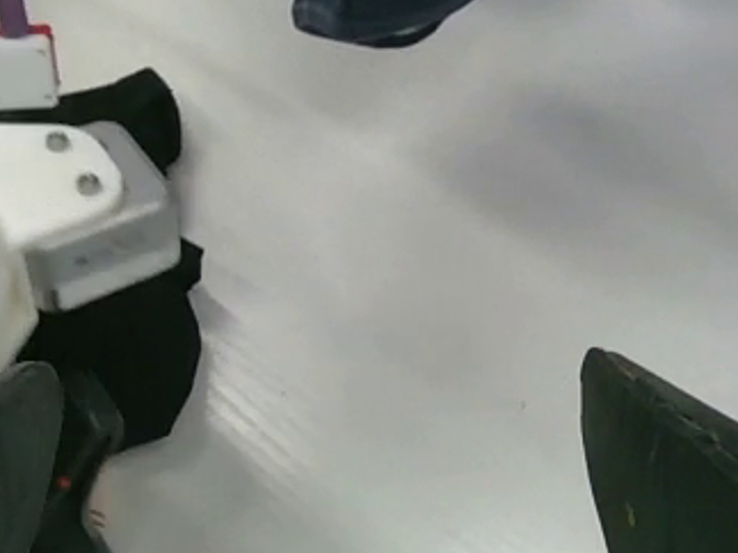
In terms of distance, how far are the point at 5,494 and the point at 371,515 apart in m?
0.256

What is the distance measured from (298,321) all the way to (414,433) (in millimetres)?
71

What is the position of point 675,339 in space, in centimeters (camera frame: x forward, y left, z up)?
(40.4, -13.6, -2.8)

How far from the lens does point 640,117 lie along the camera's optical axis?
0.453m

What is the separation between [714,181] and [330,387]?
21.2 centimetres

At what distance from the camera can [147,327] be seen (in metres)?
0.363

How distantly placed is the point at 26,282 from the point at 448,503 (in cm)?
21.3

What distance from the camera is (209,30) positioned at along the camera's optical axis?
465mm

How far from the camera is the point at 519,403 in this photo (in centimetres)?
38.9

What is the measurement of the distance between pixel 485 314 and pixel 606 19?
0.607 feet

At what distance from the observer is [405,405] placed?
386 mm

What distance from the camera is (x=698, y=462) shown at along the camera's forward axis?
101mm

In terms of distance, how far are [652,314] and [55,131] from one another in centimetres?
28.0

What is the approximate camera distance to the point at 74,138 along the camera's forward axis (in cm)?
22.7

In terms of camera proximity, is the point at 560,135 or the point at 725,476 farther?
the point at 560,135

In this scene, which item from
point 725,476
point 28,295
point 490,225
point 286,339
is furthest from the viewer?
point 490,225

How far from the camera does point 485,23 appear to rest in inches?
18.64

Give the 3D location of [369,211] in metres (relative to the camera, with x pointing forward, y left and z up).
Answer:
(0.425, 0.000, 0.031)

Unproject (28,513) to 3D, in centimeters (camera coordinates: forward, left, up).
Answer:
(13.5, 5.1, -3.5)

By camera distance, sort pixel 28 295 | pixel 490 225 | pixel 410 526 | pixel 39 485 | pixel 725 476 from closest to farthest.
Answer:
pixel 725 476
pixel 39 485
pixel 28 295
pixel 410 526
pixel 490 225

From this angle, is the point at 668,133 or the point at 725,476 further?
the point at 668,133

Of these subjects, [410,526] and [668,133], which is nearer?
[410,526]

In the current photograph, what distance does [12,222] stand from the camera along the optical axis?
21.3 cm
